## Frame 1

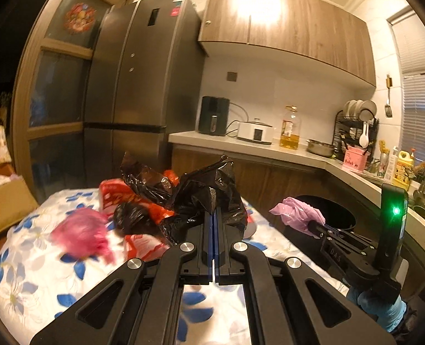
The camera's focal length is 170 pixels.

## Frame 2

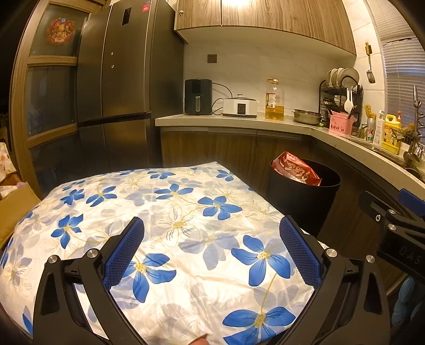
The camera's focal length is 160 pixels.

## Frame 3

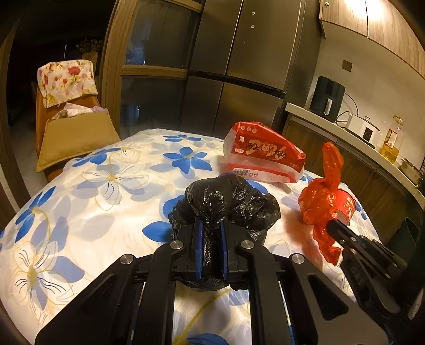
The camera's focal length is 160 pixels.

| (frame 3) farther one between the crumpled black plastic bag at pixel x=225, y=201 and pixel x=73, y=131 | pixel x=73, y=131 |
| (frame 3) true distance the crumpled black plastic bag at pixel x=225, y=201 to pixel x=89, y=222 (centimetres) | 15.3 |
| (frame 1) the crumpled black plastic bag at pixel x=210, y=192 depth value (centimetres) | 12.2 |
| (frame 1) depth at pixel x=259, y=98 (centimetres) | 137.6 |
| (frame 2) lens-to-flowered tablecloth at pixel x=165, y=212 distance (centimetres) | 34.6 |
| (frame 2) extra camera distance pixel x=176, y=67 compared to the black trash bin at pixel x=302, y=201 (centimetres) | 81.4 |
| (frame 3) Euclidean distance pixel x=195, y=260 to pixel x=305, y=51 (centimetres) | 113.5 |
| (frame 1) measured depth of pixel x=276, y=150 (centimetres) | 95.0 |
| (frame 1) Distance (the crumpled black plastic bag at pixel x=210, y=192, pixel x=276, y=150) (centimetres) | 92.0 |
